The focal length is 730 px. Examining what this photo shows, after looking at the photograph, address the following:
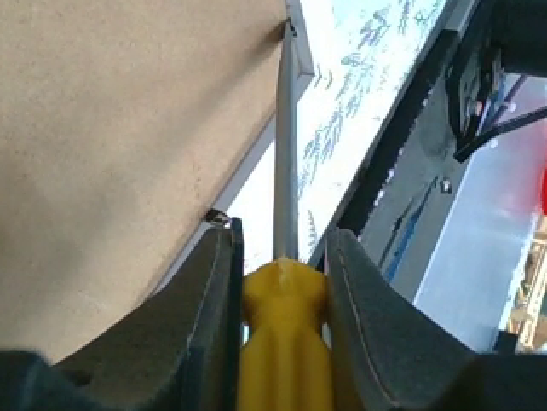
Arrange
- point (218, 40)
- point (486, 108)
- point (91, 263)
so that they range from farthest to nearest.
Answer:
1. point (486, 108)
2. point (218, 40)
3. point (91, 263)

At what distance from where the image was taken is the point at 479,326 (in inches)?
29.13

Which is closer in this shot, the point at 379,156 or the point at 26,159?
the point at 26,159

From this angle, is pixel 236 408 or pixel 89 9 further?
pixel 89 9

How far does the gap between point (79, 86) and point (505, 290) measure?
0.791m

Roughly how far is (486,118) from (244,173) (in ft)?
1.127

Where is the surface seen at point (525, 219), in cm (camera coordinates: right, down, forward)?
(31.1, 1.6, 89.7)

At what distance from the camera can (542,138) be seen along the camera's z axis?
2.955 ft

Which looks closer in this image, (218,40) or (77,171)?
(77,171)

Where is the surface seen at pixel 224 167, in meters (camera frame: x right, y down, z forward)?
(-0.013, -0.010, 0.195)

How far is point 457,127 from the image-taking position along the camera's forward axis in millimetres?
468

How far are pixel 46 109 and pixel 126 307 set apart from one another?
0.055m

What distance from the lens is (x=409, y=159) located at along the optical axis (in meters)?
0.412

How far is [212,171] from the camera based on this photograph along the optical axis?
0.621ft

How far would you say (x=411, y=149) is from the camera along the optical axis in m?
0.408

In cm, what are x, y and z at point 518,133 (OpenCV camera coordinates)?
(24.4, -7.1, 71.6)

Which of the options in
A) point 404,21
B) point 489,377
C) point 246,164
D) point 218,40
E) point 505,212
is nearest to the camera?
point 489,377

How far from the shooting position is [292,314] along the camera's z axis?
0.114m

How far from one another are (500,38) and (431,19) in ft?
0.369

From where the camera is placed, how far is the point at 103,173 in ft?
0.496

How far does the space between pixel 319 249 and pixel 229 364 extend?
0.220 meters

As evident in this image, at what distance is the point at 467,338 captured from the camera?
2.299ft

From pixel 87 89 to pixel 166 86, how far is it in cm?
2.6
